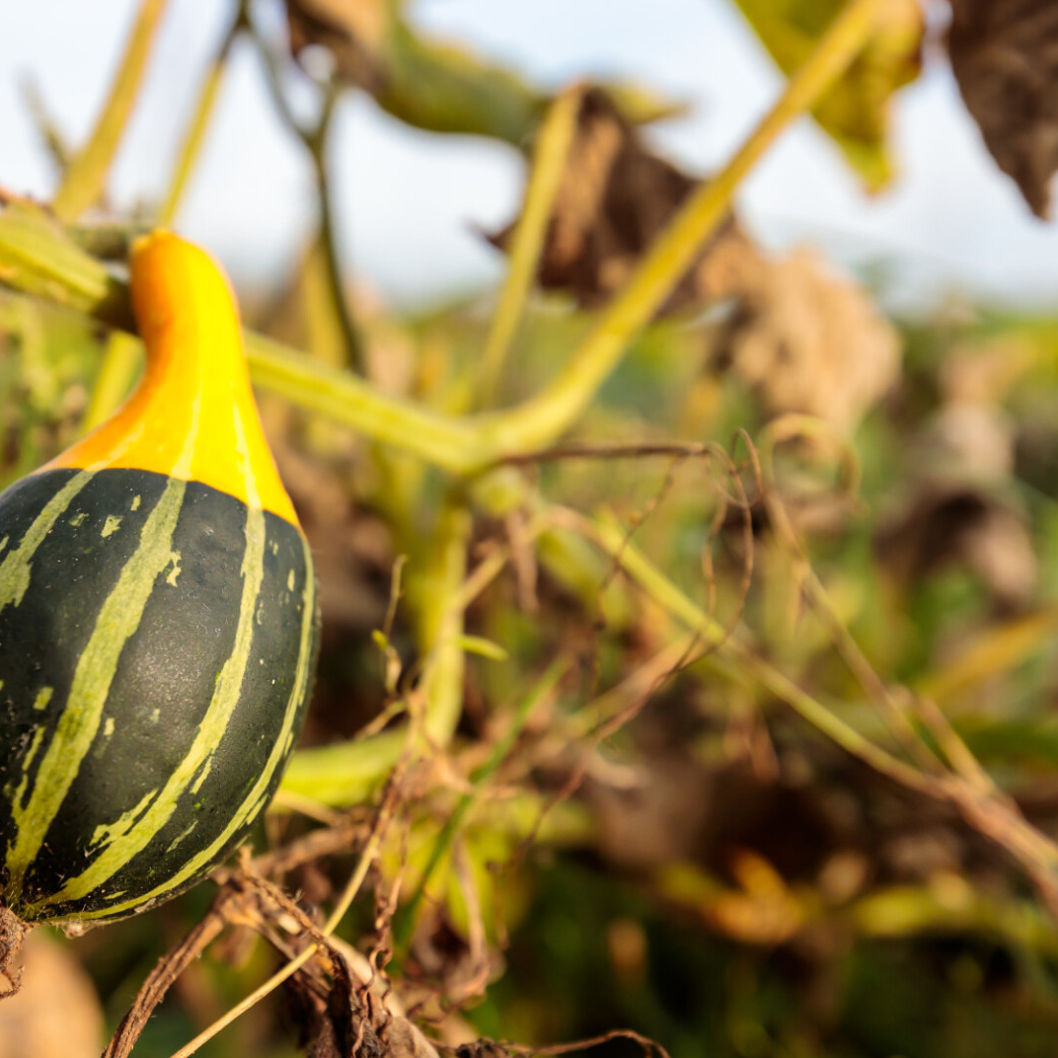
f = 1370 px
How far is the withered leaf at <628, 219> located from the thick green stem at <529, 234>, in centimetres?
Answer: 3.8 centimetres.
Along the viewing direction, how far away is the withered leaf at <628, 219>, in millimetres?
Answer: 320 millimetres.
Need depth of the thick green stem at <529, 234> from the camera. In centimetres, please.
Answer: 29.4 centimetres.
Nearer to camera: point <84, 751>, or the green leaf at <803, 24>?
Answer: Point <84, 751>.
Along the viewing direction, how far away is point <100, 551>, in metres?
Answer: 0.155 metres.
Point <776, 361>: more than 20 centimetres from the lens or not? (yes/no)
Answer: Yes.
